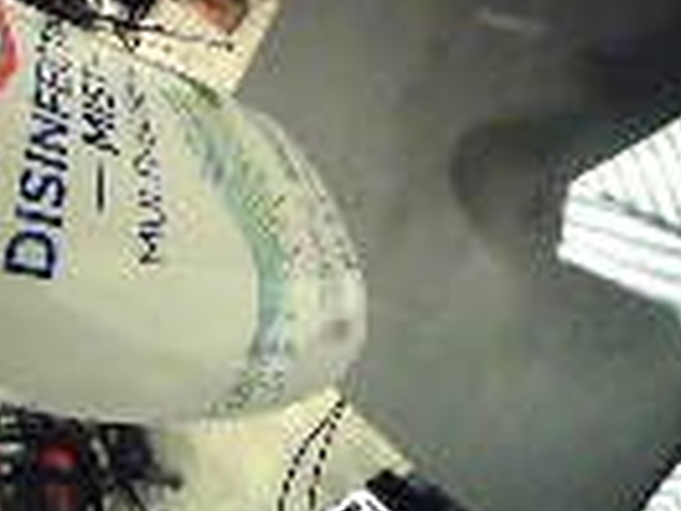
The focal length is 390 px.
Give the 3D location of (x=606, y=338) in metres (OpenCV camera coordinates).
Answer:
(0.150, 0.062, 0.217)

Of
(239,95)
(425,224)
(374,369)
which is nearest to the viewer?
(425,224)

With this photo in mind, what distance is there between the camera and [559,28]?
0.207 m

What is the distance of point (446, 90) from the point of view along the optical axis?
25.8cm

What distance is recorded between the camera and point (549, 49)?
0.213m

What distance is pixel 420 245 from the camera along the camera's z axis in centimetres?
28.0

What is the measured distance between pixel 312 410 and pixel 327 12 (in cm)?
131.6

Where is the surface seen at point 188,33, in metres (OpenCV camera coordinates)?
(-0.901, -1.225, 1.896)

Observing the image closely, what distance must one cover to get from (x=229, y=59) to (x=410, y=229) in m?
1.755

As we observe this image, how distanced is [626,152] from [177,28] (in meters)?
2.467

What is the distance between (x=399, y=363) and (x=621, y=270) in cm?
15.5

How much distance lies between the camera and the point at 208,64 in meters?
1.758

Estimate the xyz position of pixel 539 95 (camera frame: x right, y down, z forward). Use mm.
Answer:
(130, -89, 223)

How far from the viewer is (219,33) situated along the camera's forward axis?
171.1 cm

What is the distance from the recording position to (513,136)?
0.236m

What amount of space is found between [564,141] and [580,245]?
6.2 centimetres

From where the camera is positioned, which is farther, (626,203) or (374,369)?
(374,369)

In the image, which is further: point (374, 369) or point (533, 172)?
point (374, 369)

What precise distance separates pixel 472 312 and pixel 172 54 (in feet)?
7.719

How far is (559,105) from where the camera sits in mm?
217

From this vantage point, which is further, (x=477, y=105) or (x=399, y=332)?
(x=399, y=332)

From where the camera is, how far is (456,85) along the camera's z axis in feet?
0.830

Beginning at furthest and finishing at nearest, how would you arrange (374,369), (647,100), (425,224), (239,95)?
(239,95)
(374,369)
(425,224)
(647,100)
